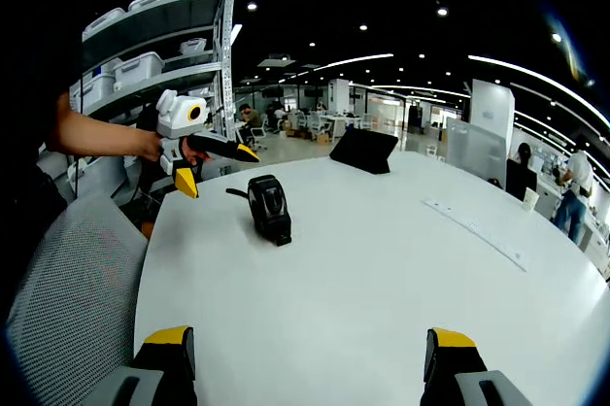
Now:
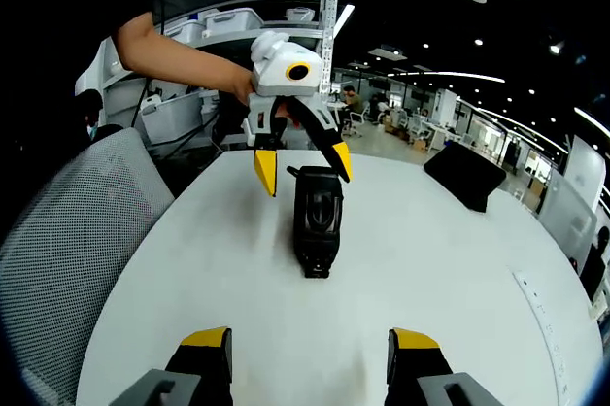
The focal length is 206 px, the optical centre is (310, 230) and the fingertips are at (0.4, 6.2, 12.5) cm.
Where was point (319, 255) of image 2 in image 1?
[281, 230]
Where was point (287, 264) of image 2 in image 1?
[261, 244]
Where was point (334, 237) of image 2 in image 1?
[285, 215]
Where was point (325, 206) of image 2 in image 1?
[276, 195]
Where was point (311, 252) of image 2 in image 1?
[275, 229]
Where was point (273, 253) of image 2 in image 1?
[249, 242]
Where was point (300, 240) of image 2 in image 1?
[266, 224]
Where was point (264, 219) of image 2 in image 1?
[229, 227]
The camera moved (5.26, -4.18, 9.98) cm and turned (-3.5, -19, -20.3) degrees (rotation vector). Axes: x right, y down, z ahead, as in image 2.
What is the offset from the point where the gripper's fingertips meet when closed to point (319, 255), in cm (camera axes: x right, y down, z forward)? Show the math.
Same point in image 1: (281, 230)
Lens distortion: small
Corrected for the turn = (281, 230) rotated by (3.5, 19, 20.3) degrees = (353, 219)
Parallax in y = 219 - 255 = -36 px
Pixels from centre = 219 - 230 = -11 px
Depth = (focal length * move down - pixels from centre * move ahead) / parallax = (206 * (-4.18) - (-11) * 9.98) / (-36) = (-861.08 - (-109.78)) / (-36) = -751.3 / (-36) = 20.9 cm
Right of the camera = (x - centre x) * depth / focal length = (319 - 310) * 20.9 / 206 = 0.9 cm
Down from the camera = (y - centre y) * depth / focal length = (255 - 230) * 20.9 / 206 = 2.5 cm
From the fingertips = (right, down, depth) - fingertips = (0.9, 2.5, 20.9) - (0.4, 6.2, 12.5) = (0.5, -3.7, 8.4) cm
Would closing now pinch that exact spot? no
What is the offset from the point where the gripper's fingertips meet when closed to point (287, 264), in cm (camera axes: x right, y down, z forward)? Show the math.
Same point in image 1: (261, 244)
Lens distortion: small
Corrected for the turn = (261, 244) rotated by (3.5, 19, 20.3) degrees = (329, 226)
Parallax in x = 329 - 287 = 42 px
Pixels from centre = 329 - 310 = 19 px
Depth = (focal length * move right - pixels from centre * move ahead) / parallax = (206 * 5.26 - 19 * 9.98) / 42 = (1083.56 - 189.62) / 42 = 893.94 / 42 = 21.3 cm
Right of the camera = (x - centre x) * depth / focal length = (287 - 310) * 21.3 / 206 = -2.4 cm
Down from the camera = (y - centre y) * depth / focal length = (264 - 230) * 21.3 / 206 = 3.5 cm
From the fingertips = (right, down, depth) - fingertips = (-2.4, 3.5, 21.3) - (0.4, 6.2, 12.5) = (-2.8, -2.7, 8.8) cm
Would closing now pinch that exact spot? no
